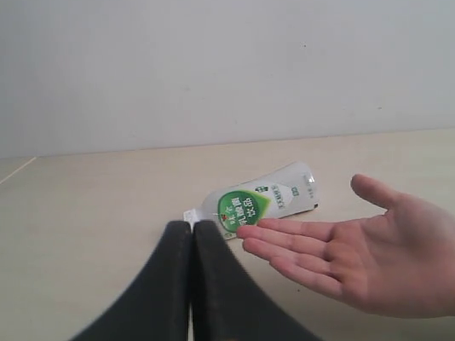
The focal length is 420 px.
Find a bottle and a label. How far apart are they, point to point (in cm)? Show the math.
Bottle: pixel (285, 193), depth ≈ 52.8 cm
Label: pixel (240, 208), depth ≈ 52.6 cm
Offset across the image ≈ 5.9 cm
Depth offset = 52.8 − 52.6 = 0.2 cm
Straight-line distance = √(offset across the image² + depth offset²) = √(5.9² + 0.2²) = 5.9 cm
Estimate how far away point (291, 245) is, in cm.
34.0
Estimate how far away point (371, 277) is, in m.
0.291
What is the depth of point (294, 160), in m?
0.693
